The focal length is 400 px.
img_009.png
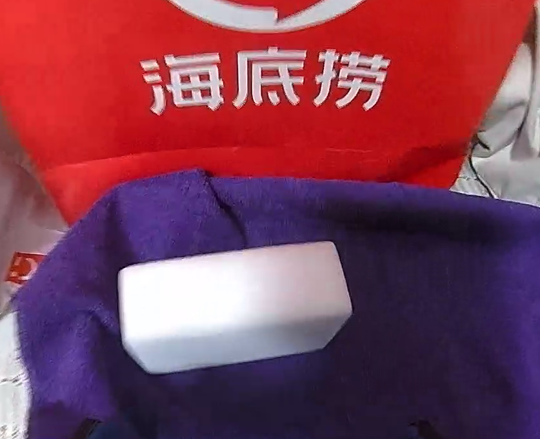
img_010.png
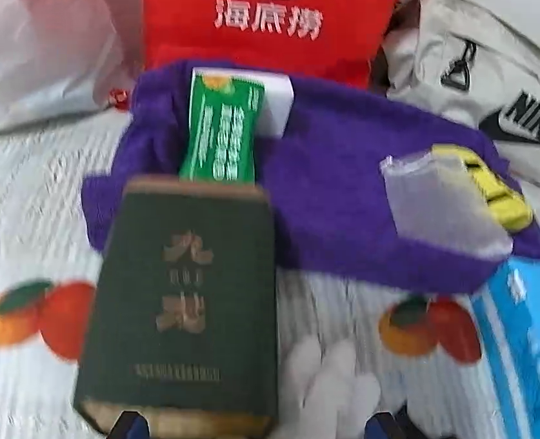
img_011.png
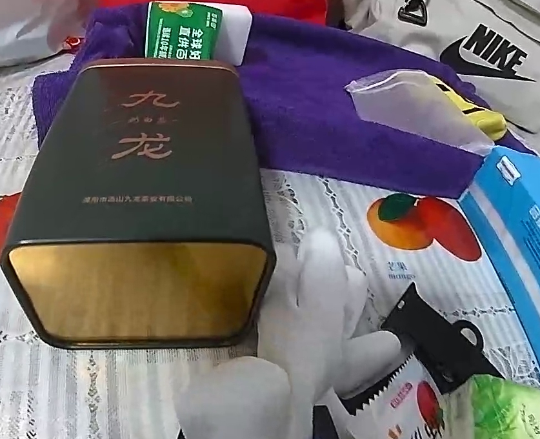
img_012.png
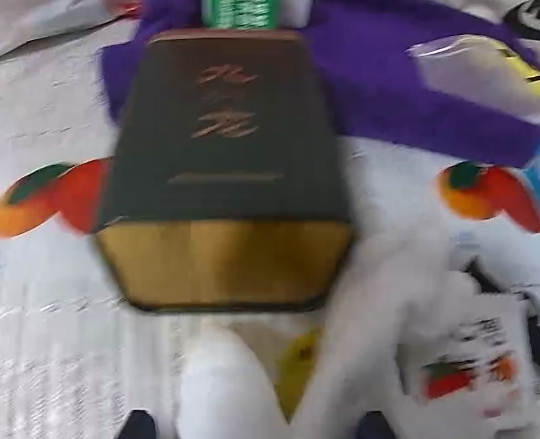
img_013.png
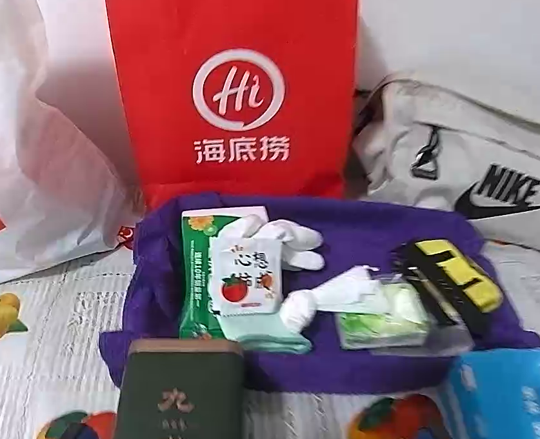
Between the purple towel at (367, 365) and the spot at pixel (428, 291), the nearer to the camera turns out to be the purple towel at (367, 365).
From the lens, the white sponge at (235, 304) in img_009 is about 5 inches away.
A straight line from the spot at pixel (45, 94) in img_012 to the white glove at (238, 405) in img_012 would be 10 inches long.
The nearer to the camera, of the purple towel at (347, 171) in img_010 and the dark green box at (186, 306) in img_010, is the dark green box.
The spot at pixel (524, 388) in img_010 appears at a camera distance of 7 inches.
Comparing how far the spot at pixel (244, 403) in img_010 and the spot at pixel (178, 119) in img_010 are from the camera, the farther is the spot at pixel (178, 119) in img_010.
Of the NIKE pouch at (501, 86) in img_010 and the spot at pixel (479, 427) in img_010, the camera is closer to the spot at pixel (479, 427) in img_010.
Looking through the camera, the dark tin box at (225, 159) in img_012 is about 5 inches away.
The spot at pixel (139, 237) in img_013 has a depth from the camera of 14 inches.
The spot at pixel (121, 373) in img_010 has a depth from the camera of 5 inches.
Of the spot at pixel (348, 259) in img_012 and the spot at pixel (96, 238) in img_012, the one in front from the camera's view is the spot at pixel (96, 238) in img_012.
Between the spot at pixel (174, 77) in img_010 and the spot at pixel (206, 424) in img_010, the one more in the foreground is the spot at pixel (206, 424) in img_010.
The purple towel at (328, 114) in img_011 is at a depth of 9 inches.
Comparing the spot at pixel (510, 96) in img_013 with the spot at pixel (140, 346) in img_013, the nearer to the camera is the spot at pixel (140, 346) in img_013.
